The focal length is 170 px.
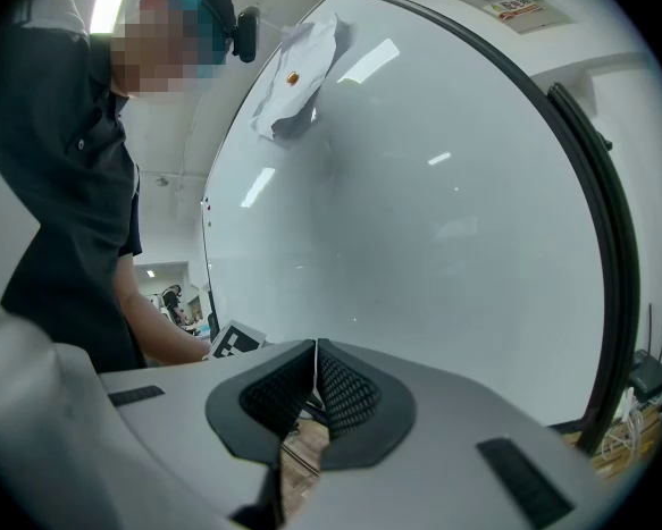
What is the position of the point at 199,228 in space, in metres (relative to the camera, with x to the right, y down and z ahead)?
(-2.561, -0.697, 2.781)

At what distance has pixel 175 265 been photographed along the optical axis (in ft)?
9.404

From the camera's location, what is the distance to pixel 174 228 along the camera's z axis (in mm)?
2764

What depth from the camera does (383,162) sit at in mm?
172

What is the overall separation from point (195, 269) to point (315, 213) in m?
3.961

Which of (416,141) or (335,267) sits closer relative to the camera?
(416,141)

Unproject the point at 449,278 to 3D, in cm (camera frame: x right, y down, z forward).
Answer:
(11.2, 1.3, 14.6)

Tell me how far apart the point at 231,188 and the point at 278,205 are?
1.057ft

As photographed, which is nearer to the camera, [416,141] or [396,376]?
[396,376]

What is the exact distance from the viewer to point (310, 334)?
0.289m

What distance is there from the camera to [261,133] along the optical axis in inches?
12.30

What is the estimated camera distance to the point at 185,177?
6.289 ft

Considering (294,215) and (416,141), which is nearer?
(416,141)

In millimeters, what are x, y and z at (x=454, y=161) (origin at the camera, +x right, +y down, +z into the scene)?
(116, -94, 126)

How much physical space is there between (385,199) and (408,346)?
0.167 metres

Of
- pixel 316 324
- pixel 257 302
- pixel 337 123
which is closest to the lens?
pixel 337 123

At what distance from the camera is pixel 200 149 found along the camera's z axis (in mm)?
1596

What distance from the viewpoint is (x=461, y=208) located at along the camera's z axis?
13.1 cm

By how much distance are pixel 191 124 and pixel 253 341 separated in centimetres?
239.7

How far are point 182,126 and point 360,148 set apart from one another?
2.383 metres

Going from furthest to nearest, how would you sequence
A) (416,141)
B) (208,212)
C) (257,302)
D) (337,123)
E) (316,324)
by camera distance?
(208,212) → (257,302) → (316,324) → (337,123) → (416,141)

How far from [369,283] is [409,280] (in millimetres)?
48

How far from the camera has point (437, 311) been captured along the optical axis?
156 mm
